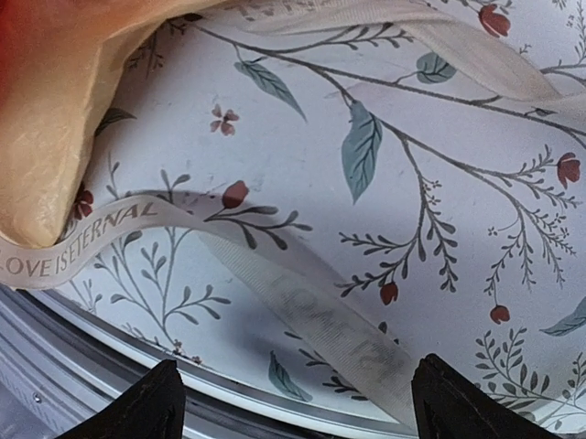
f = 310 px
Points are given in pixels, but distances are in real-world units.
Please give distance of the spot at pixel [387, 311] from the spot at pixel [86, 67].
Approximately 13.6 centimeters.

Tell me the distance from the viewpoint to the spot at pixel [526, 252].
Around 8.6 centimeters.

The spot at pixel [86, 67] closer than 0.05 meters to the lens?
No.

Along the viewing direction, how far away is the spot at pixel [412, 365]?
Roughly 10.1 centimeters.

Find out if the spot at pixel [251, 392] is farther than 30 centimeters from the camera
No.

